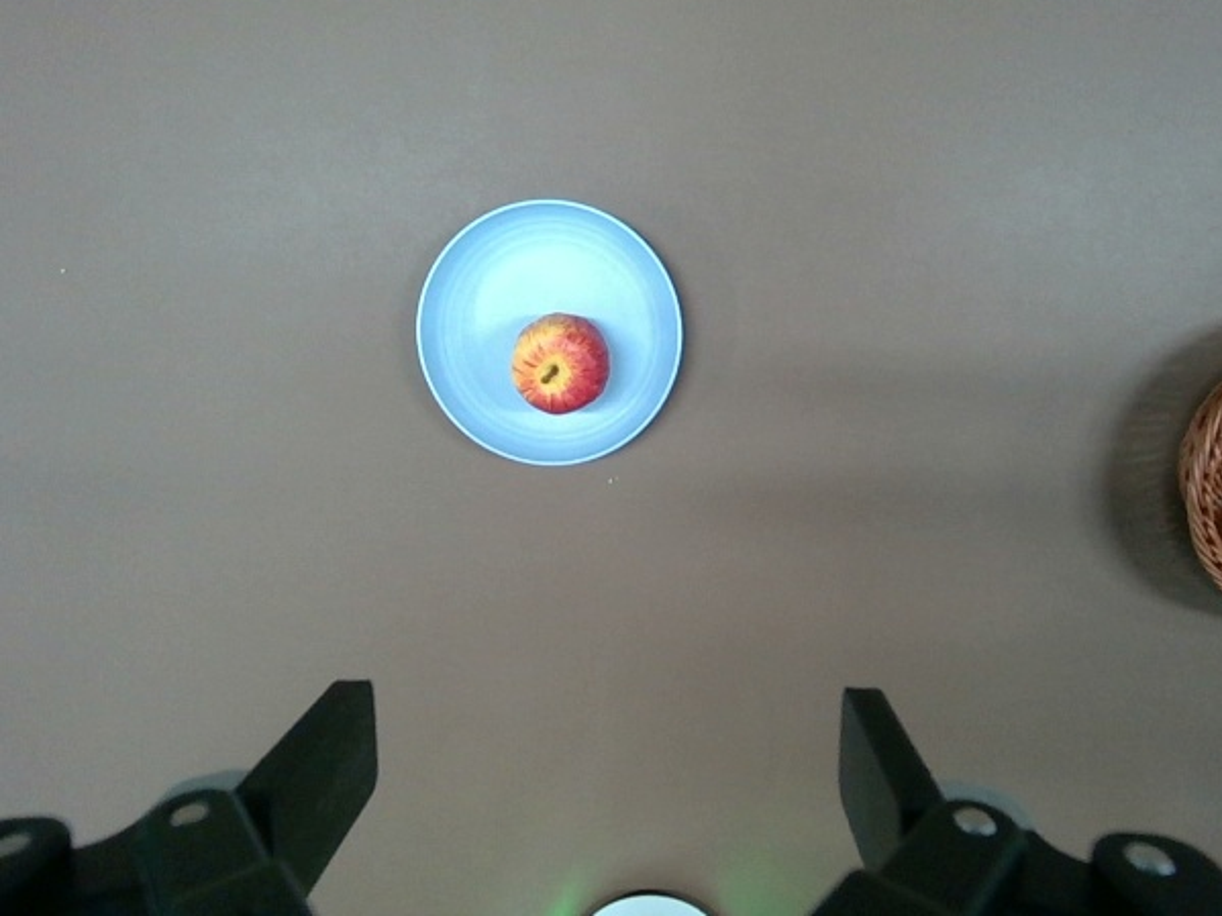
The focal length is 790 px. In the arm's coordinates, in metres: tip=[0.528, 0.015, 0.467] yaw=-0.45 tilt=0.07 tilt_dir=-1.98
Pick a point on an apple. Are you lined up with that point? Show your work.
Apple: at (559, 355)
Spot straight below the gripper: (644, 424)
Offset right in the picture ≈ -0.057 m
Offset up in the picture ≈ 0.056 m
Picture right, in the arm's axes = (cos(yaw), sin(yaw)) = (cos(-0.45), sin(-0.45)) = (0.900, -0.435)
Picture up, in the arm's axes = (-sin(yaw), cos(yaw)) = (0.435, 0.900)
Move = offset right × picture right + offset up × picture up = -0.057 × (0.900, -0.435) + 0.056 × (0.435, 0.900) = (-0.027, 0.075) m
New position = tip + move = (0.528, 0.015) + (-0.027, 0.075) = (0.501, 0.090) m
Length of the move = √((-0.027)² + 0.075²) = 0.080 m
Lined up (within 0.02 m)? 0.080 ≥ 0.02, so no
